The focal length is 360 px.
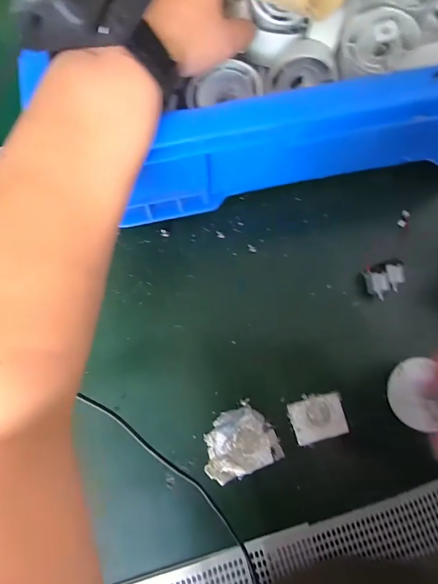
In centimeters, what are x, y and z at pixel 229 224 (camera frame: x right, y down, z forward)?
(1.0, -6.4, 34.0)

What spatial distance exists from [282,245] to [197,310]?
0.10 m

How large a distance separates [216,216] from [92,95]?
190 mm

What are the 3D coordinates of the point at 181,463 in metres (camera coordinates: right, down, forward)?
(-0.032, 0.148, 0.306)

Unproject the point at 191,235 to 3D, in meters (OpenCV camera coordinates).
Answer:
(-0.026, -0.053, 0.337)

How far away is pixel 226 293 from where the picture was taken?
0.33 metres

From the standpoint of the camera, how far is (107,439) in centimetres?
31.3

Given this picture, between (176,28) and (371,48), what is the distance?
165 millimetres

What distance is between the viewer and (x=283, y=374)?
323mm

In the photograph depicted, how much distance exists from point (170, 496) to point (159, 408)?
75 mm

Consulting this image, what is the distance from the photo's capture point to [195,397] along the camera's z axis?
12.53 inches

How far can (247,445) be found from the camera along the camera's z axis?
30.8cm

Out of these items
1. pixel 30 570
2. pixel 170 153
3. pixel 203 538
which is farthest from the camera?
pixel 203 538

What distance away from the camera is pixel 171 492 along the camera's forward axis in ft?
1.02

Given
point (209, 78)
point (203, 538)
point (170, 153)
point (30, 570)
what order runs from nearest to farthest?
point (30, 570)
point (170, 153)
point (209, 78)
point (203, 538)

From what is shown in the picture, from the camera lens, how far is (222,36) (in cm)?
22.1

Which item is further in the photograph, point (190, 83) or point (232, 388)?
point (232, 388)

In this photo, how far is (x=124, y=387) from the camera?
31.8 centimetres

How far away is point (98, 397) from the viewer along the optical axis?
31.2cm

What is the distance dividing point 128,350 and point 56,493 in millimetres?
167

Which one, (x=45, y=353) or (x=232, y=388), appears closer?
(x=45, y=353)

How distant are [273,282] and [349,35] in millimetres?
202

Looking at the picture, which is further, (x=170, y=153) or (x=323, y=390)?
(x=323, y=390)
